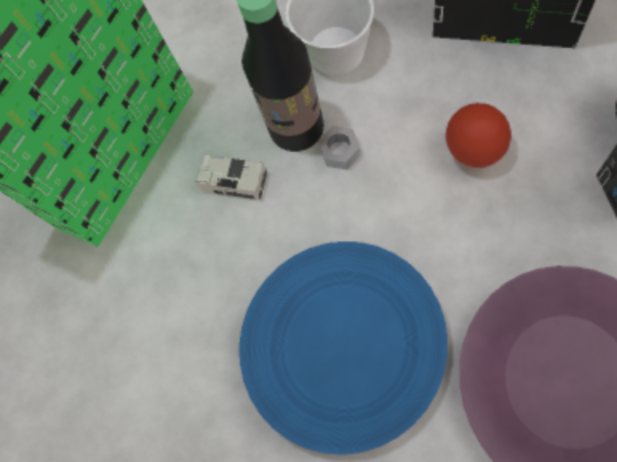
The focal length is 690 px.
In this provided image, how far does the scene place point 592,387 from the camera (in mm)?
622

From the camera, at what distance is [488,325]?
2.097 ft

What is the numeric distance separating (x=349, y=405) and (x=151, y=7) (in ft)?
1.66

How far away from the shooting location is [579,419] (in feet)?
2.02

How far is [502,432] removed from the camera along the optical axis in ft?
2.01

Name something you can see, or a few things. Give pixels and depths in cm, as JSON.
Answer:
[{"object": "plate", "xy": [574, 386], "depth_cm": 62.5}, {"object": "cup", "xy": [331, 21], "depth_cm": 76.7}]

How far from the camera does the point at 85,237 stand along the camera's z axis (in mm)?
701

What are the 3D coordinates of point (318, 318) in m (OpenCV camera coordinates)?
(0.011, 0.084, 0.675)

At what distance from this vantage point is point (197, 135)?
75.7 centimetres

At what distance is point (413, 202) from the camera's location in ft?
2.31

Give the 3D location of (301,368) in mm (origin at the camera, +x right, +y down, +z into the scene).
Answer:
(-5, 127, 663)

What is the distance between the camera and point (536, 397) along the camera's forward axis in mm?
627
